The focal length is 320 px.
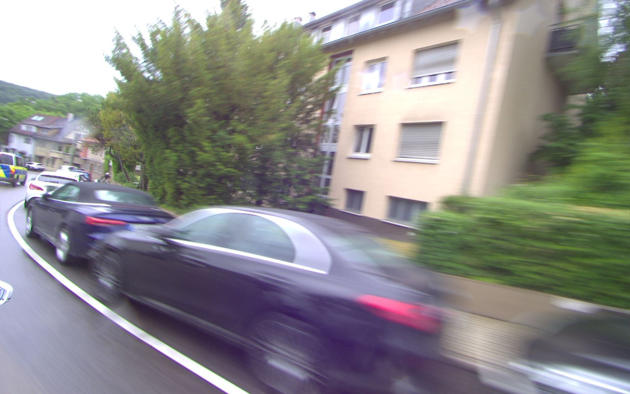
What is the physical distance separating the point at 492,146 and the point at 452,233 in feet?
19.9

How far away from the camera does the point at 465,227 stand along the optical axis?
5.48 m

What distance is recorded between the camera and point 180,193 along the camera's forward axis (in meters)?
12.0

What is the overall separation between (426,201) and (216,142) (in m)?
7.34

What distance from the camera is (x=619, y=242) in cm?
429

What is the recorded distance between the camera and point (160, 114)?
1019 cm

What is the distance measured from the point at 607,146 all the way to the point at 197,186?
10.3 meters

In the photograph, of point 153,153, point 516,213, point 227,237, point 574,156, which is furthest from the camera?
point 153,153

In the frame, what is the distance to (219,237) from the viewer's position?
10.4ft

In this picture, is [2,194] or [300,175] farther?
[2,194]

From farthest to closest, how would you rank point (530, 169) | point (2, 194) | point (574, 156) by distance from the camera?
point (2, 194), point (530, 169), point (574, 156)

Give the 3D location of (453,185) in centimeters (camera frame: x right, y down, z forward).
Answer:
(456, -64, 1078)

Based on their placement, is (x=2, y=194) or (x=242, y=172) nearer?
(x=242, y=172)

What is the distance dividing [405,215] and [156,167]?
930 cm

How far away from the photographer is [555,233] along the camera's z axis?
475 centimetres

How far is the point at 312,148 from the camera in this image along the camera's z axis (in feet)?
44.7

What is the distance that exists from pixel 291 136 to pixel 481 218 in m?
8.75

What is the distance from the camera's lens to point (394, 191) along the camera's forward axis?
1252cm

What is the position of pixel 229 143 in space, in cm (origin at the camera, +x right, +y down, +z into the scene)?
(-264, -181, 980)

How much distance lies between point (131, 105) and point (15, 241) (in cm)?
531

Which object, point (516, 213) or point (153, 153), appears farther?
point (153, 153)

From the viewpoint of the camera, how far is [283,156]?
1167cm

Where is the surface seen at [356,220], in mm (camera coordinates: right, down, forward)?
(1702, 623, 13877)
